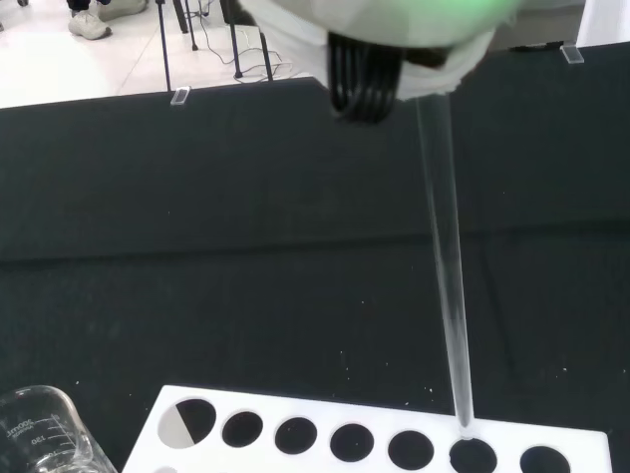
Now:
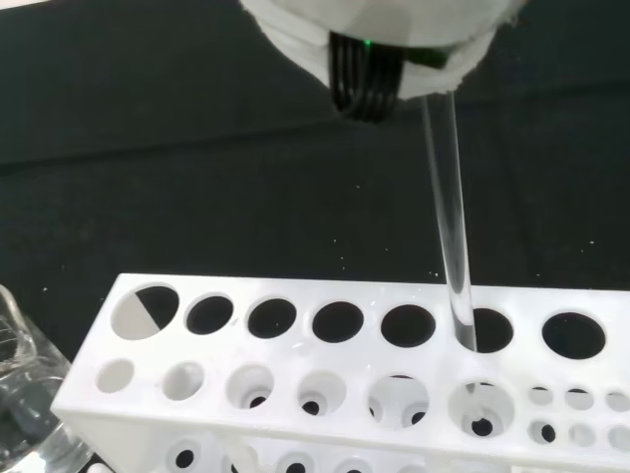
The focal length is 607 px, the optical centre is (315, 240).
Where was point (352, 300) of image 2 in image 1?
[364, 423]
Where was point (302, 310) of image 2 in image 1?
[322, 430]
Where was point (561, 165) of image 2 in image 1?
[539, 296]
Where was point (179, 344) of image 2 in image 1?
[217, 456]
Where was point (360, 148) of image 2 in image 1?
[364, 267]
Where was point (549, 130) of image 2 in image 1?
[529, 263]
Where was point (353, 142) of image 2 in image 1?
[358, 260]
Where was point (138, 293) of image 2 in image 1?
[178, 405]
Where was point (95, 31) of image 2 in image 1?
[126, 138]
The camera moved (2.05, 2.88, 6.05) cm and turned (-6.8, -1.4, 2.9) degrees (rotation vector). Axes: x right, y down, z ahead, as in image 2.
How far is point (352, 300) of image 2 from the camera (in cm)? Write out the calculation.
Match in image 1: (364, 423)
Lens distortion: small
Corrected for the turn = (364, 423) rotated by (6.8, 1.4, -2.9) degrees = (385, 344)
Disparity in y = 344 - 300 = 44 px
Pixels from centre = 344 - 240 = 104 px
Depth = (focal length * move down - pixels from centre * move ahead) / disparity = (607 * 2.88 - 104 * 6.05) / 44 = (1748.16 - 629.2) / 44 = 1118.96 / 44 = 25.4 cm
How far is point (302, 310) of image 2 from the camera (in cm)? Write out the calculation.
Match in image 1: (322, 430)
Lens distortion: small
Corrected for the turn = (322, 430) rotated by (6.8, 1.4, -2.9) degrees = (344, 353)
Disparity in y = 353 - 310 = 43 px
Pixels from centre = 353 - 240 = 113 px
Depth = (focal length * move down - pixels from centre * move ahead) / disparity = (607 * 2.88 - 113 * 6.05) / 43 = (1748.16 - 683.65) / 43 = 1064.51 / 43 = 24.8 cm
